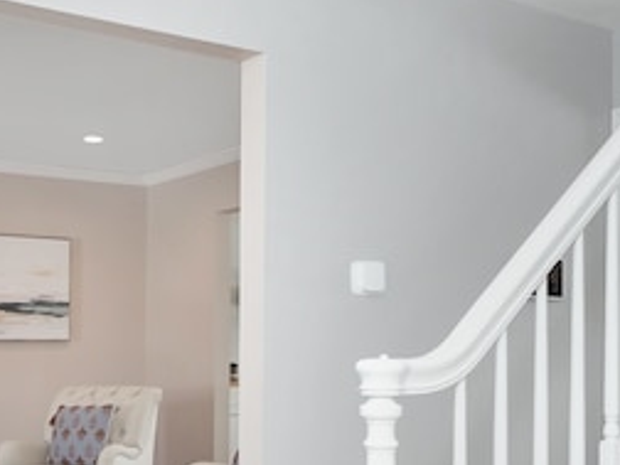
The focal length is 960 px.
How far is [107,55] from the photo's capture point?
13.5 ft

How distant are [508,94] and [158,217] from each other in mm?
3690

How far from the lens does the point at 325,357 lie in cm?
306

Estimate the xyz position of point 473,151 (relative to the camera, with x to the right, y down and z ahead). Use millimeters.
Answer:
(567, -279, 3570)

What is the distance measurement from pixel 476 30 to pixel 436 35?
20 centimetres

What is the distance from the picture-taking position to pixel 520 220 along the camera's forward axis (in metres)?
3.69

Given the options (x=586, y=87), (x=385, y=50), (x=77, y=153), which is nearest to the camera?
(x=385, y=50)

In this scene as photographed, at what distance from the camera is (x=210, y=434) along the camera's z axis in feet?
20.6

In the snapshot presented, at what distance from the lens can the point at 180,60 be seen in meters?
4.21

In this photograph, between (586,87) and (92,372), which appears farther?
(92,372)

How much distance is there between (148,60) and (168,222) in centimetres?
267

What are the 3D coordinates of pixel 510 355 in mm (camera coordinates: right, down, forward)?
(709, 448, 3540)

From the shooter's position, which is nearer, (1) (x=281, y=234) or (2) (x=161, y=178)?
(1) (x=281, y=234)

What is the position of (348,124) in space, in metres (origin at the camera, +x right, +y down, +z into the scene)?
(0.11, -0.34, 3.20)

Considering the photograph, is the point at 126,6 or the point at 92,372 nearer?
the point at 126,6

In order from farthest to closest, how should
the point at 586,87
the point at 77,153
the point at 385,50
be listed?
the point at 77,153 > the point at 586,87 > the point at 385,50

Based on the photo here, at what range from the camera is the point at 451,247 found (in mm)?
3459

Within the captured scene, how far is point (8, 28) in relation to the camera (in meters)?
3.73

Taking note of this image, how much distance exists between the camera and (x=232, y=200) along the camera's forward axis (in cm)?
613

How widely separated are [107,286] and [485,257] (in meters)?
3.82

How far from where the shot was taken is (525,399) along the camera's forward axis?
11.9 ft

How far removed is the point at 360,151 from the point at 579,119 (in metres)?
1.16

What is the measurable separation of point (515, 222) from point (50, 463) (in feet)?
10.7
